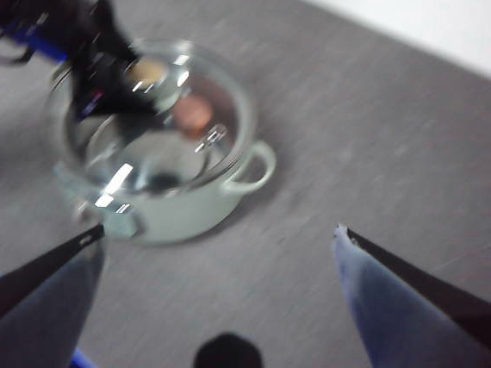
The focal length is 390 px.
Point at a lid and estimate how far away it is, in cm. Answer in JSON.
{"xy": [176, 150], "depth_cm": 53.3}
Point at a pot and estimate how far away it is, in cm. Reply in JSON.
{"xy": [158, 178], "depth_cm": 51.1}
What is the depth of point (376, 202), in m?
0.551
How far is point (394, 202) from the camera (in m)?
0.553
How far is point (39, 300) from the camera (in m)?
0.088
